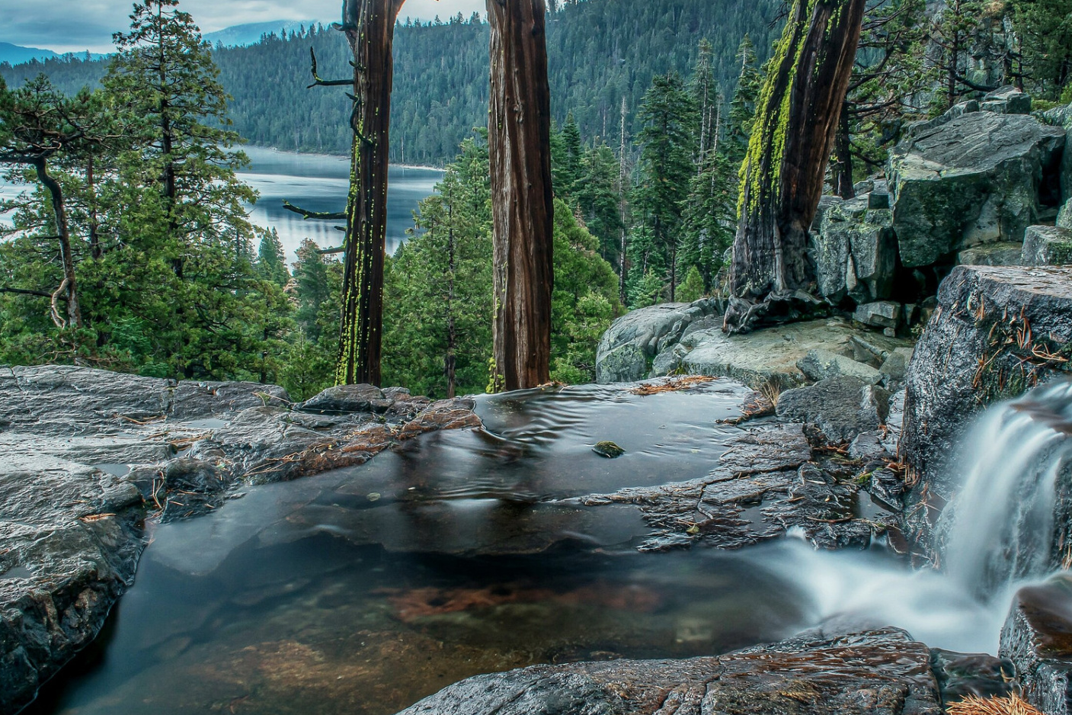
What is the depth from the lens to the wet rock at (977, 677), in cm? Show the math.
Edge pixels: (932, 672), (1015, 672)
Physical span across the line of sight ≈ 27.9 cm
Apparent span = 1015 - 932 = 83 px
Focal length ≈ 670 px
Distance from the camera = focal length · physical span / apparent span = 670 · 27.9 / 83 = 225.2 cm
